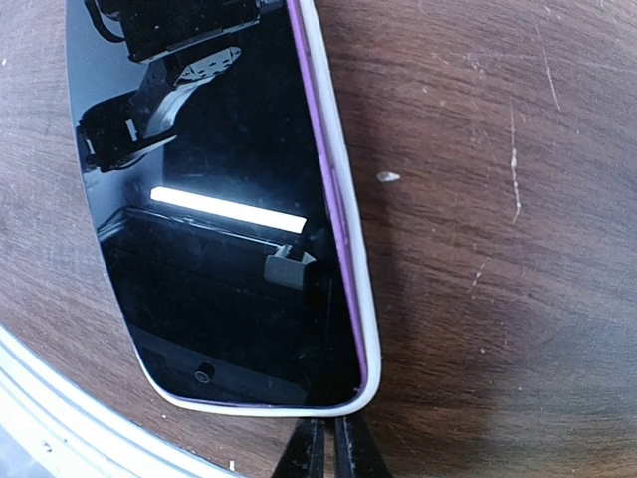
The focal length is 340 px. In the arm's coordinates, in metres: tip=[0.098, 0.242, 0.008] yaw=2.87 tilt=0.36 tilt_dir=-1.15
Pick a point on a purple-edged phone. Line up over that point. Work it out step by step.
Purple-edged phone: pixel (211, 144)
Where the gripper would land: (328, 417)
Offset right in the picture ≈ -0.024 m
Offset up in the picture ≈ 0.079 m
Picture right, in the arm's axes = (cos(yaw), sin(yaw)) = (cos(2.87), sin(2.87)) = (-0.963, 0.268)
Picture up, in the arm's axes = (-sin(yaw), cos(yaw)) = (-0.268, -0.963)
Move = offset right · picture right + offset up · picture up = -0.024 · (-0.963, 0.268) + 0.079 · (-0.268, -0.963) = (0.002, -0.083) m
New position = tip + move = (0.098, 0.242) + (0.002, -0.083) = (0.100, 0.159) m
Distance to move = √(0.002² + (-0.083)²) = 0.083 m
Lined up before moving (within 0.02 m)? 0.083 ≥ 0.02, so no
